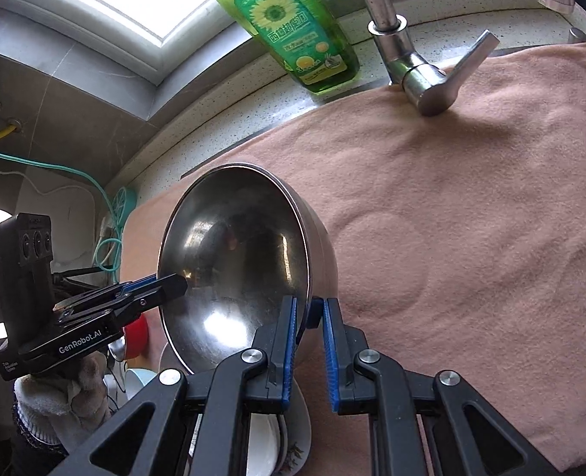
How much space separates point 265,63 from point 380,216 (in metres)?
0.30

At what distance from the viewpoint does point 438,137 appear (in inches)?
7.51

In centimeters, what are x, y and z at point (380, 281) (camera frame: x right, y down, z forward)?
(7.0, 3.5, 20.3)

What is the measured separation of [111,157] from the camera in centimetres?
51.0

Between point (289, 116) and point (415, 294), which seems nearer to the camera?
point (415, 294)

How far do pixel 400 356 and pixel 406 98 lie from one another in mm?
232

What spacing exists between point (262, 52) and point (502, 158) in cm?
35.0

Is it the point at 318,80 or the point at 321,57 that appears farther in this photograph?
the point at 318,80

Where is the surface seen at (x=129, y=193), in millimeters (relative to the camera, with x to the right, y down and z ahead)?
(-402, -108, 555)

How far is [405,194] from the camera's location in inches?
7.98

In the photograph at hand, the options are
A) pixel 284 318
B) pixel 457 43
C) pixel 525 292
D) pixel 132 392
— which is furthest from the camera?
pixel 132 392

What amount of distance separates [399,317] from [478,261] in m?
0.08

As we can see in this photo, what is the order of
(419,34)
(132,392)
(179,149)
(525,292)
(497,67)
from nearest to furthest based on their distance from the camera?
(525,292)
(497,67)
(419,34)
(132,392)
(179,149)

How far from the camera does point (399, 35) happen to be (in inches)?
6.44

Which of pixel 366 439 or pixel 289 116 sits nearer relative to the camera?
pixel 366 439

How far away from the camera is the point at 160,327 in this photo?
0.36m

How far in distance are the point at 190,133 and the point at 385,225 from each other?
0.44 meters

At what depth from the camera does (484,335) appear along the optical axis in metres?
0.15

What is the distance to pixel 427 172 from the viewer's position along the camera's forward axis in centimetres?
19.5

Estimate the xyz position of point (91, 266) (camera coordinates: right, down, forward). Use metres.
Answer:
(-0.511, 0.071, 0.524)

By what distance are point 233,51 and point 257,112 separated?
10.9 centimetres

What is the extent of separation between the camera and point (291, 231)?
0.17m

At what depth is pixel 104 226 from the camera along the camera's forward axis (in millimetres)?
524
